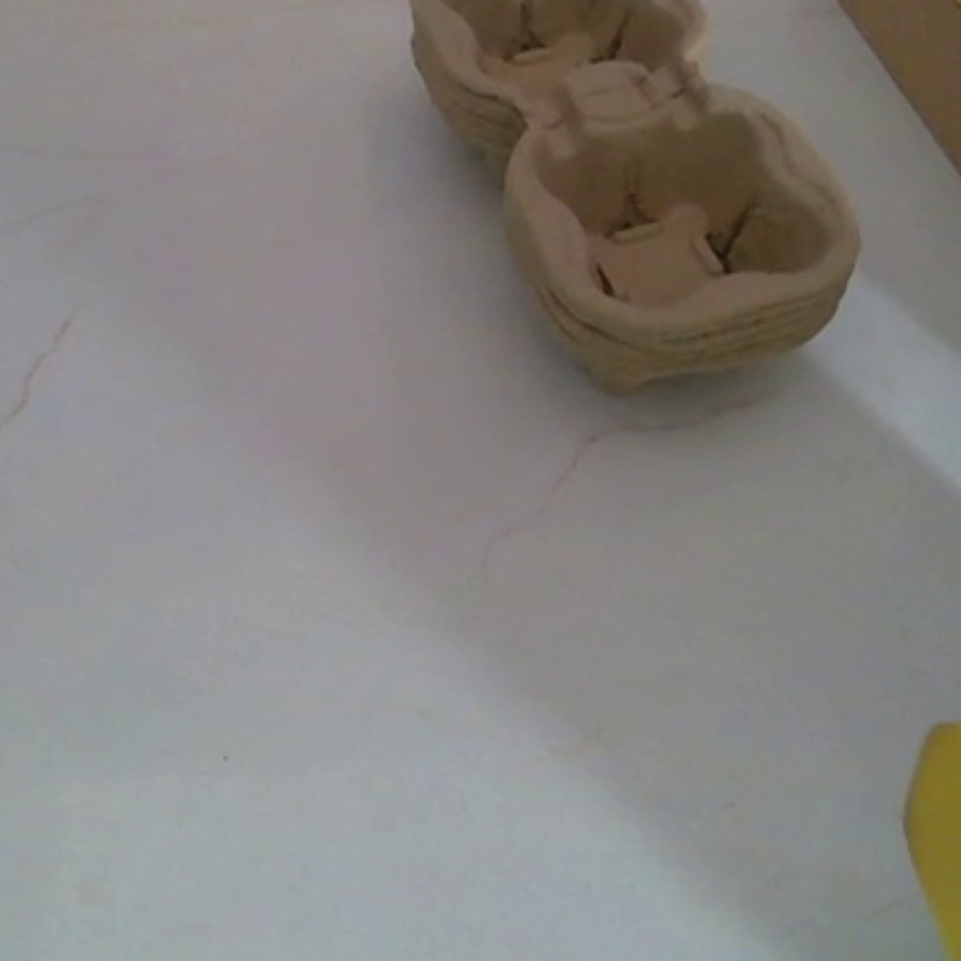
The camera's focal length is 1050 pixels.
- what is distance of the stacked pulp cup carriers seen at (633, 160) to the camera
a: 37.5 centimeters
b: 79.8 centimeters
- a
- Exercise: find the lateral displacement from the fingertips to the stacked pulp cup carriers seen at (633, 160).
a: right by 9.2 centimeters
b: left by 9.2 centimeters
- a
